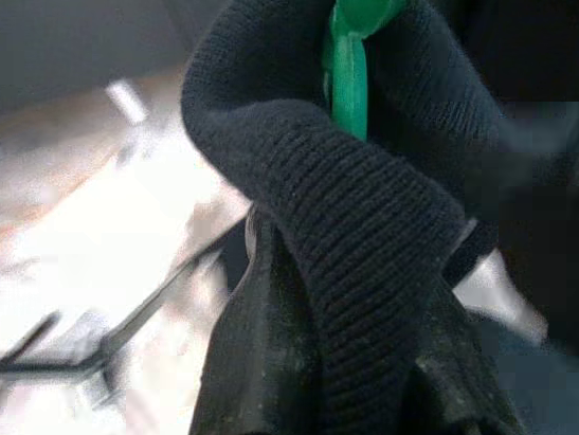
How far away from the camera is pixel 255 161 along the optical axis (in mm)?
63

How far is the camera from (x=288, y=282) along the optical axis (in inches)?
2.52

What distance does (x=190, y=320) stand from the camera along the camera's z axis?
0.797 m

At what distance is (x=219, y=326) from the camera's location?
0.066 m

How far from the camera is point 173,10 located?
2.233ft

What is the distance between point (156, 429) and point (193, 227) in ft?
1.244

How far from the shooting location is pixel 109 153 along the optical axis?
40.67 inches

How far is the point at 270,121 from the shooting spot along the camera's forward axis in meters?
0.063

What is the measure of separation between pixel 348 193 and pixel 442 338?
2.4cm

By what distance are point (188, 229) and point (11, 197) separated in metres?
0.494

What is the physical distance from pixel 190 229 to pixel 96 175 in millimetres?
304

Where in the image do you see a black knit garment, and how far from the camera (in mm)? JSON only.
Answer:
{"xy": [326, 193], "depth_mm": 56}

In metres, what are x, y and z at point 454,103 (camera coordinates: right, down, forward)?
(0.033, -0.023, 0.082)

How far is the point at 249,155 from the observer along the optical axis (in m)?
0.064

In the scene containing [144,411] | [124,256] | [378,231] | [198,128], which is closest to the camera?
[378,231]

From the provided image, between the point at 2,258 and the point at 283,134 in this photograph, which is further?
the point at 2,258

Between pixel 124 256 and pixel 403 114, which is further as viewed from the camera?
pixel 124 256

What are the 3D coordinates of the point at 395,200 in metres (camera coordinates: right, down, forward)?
(0.014, -0.002, 0.056)

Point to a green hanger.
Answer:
[358,44]
